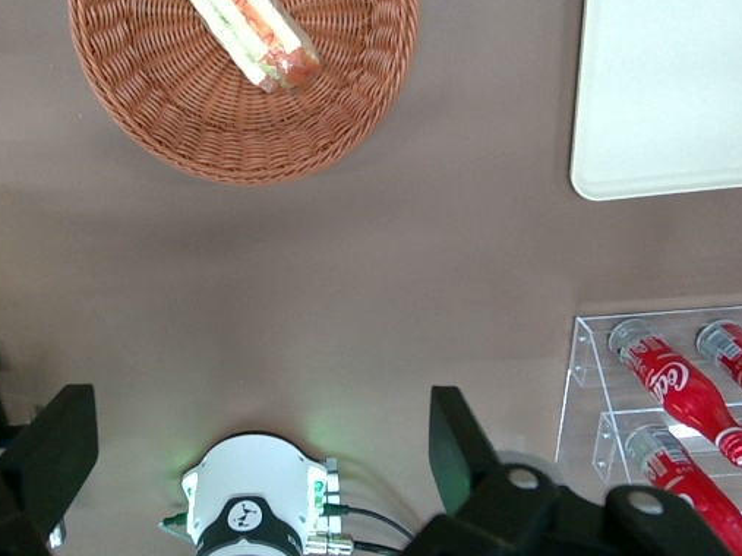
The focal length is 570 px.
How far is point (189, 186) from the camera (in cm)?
58.9
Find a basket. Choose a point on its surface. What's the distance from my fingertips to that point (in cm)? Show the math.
Where the fingertips would meet: at (267, 394), depth: about 16.3 cm
Basket: at (130, 73), depth: about 52.0 cm
Forward = object depth - fingertip depth = 52.0 - 16.3 = 35.7 cm
Right of the fingertips: about -15.2 cm
Down from the fingertips: about -18.0 cm
Straight-line distance = sqrt(forward^2 + right^2 + down^2) = sqrt(35.7^2 + (-15.2)^2 + (-18.0)^2) = 42.8 cm
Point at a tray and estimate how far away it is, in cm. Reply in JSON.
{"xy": [679, 59], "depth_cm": 54.7}
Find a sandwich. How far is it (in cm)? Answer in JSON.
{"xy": [248, 12], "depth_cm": 42.9}
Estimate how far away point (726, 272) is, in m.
0.644
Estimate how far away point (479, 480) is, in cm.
11.0
